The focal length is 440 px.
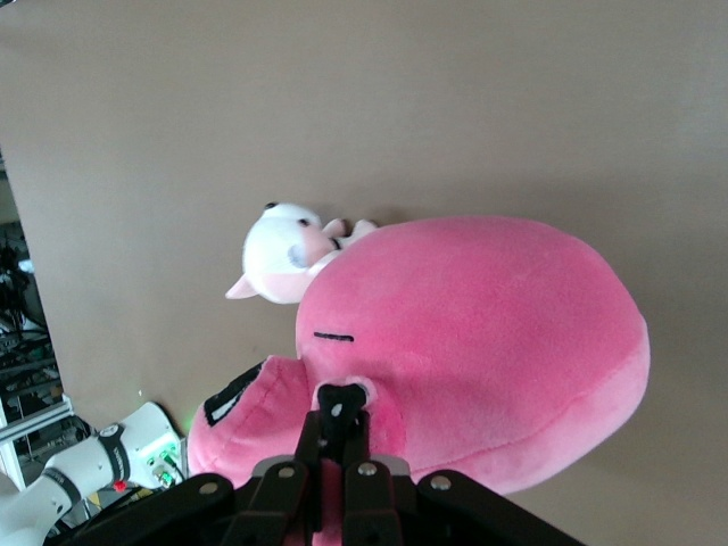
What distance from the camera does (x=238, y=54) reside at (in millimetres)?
642

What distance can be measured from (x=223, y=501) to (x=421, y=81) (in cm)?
47.9

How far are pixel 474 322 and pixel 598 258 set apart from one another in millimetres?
102

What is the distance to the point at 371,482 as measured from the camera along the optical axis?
111mm

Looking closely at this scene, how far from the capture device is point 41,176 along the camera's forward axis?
118.1 cm

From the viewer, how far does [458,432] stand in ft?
0.552

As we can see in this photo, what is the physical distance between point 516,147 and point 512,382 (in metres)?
0.334

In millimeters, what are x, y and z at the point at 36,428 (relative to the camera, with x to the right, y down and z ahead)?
(-1110, 517, 1468)

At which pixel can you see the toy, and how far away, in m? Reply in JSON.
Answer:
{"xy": [489, 341], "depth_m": 0.185}

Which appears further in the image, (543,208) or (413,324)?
(543,208)

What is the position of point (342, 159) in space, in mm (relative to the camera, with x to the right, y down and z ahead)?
(-31, -151, 579)

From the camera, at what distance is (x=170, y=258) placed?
0.890 metres

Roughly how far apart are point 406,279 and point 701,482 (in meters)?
0.420

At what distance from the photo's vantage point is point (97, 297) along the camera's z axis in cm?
115.7

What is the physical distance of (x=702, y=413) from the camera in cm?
40.9

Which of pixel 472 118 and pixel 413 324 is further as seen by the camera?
pixel 472 118

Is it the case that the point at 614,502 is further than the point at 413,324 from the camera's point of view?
Yes

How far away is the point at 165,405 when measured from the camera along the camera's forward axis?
3.514 feet
